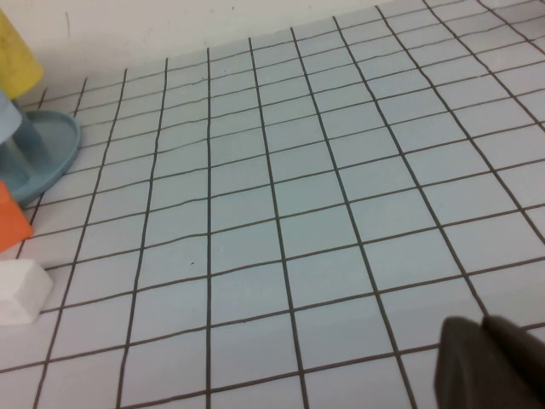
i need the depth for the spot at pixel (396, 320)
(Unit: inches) 10.2 in
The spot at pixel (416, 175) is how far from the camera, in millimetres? 335 mm
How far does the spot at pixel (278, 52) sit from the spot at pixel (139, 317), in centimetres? 30.8 cm
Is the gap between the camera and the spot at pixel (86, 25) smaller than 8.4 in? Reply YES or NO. NO
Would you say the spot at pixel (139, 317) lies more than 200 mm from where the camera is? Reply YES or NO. YES
